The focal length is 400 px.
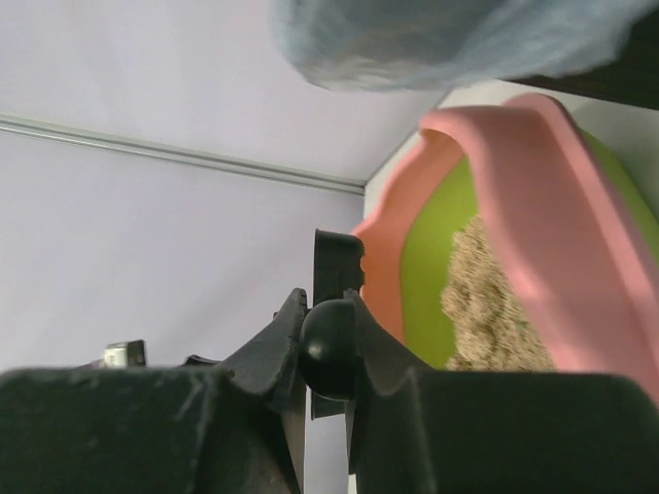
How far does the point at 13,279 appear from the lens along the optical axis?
2.530ft

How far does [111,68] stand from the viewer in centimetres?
65.8

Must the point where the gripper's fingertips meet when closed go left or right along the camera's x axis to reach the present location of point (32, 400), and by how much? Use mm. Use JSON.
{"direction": "left", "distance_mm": 23}

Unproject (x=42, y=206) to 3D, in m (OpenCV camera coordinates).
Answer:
(-0.592, -0.089, 0.813)

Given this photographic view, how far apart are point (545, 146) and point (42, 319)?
2.910ft

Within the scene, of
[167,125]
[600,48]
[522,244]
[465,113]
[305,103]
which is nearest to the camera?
[600,48]

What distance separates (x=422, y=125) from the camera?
309 mm

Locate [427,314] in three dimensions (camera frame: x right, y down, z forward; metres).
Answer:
(0.116, 0.078, 0.483)

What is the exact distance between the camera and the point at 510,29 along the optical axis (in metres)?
0.137

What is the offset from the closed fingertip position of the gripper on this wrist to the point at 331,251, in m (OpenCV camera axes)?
(0.001, -0.017, 0.052)

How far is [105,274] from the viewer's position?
818 millimetres

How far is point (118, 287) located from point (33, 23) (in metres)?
0.474

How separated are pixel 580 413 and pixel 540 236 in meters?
0.227

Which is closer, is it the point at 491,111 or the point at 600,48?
the point at 600,48

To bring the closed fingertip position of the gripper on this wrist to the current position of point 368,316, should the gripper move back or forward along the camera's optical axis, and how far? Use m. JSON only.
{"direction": "back", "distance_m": 0.036}

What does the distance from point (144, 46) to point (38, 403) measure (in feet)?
2.320

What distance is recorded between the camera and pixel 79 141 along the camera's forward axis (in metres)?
0.853

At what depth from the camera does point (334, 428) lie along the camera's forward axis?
2.860 feet

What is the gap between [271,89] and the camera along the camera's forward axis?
2.217 ft

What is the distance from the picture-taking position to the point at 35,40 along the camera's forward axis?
2.006ft

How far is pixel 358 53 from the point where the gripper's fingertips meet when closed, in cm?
10.4

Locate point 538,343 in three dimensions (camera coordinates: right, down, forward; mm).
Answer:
(184, 83, 354)

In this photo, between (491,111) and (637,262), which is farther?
(491,111)

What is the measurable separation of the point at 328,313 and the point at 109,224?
87.4 centimetres

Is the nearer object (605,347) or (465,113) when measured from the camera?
(605,347)

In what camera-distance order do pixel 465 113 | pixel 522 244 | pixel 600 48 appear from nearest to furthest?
pixel 600 48 → pixel 522 244 → pixel 465 113

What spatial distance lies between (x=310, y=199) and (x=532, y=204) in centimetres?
76.6
